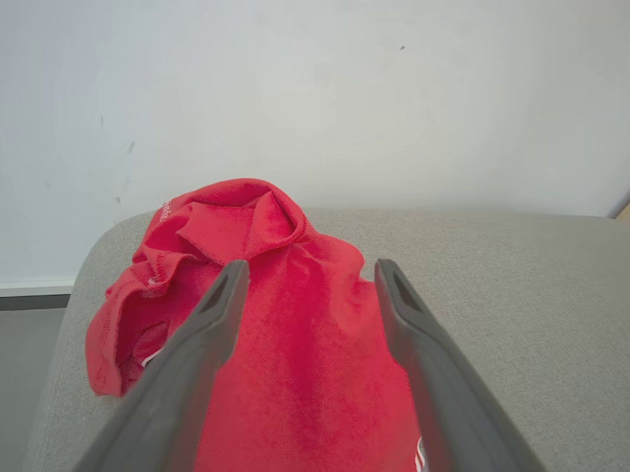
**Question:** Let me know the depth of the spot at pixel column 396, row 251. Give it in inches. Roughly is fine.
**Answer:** Maybe 14 in.

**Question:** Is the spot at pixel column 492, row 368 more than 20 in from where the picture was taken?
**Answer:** no

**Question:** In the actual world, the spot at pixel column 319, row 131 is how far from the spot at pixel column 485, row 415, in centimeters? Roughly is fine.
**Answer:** Around 48 cm, point to point.

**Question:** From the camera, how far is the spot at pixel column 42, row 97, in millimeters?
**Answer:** The camera is 405 mm from the spot at pixel column 42, row 97.

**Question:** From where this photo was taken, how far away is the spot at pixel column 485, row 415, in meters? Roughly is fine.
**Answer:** Around 0.06 m.

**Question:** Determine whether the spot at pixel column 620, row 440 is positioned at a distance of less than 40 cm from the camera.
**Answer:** yes

